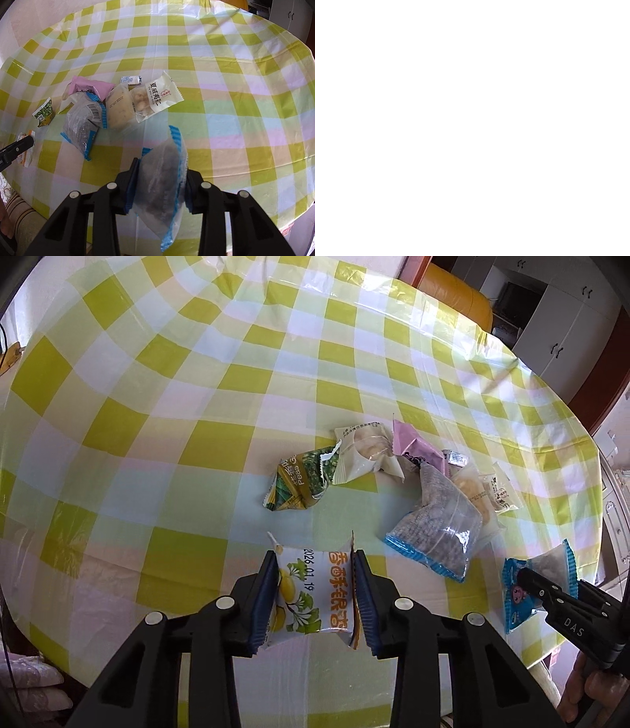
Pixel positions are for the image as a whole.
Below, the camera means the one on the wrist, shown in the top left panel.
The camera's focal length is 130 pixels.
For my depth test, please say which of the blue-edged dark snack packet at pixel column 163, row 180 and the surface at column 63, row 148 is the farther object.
the surface at column 63, row 148
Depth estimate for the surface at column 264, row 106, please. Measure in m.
approximately 0.184 m
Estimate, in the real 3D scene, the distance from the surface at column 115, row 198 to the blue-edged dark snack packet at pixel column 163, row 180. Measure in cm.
approximately 3.5 cm
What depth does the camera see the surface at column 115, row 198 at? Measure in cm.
approximately 6.8 cm
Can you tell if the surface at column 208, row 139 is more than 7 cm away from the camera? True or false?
true
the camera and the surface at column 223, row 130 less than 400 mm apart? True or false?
true
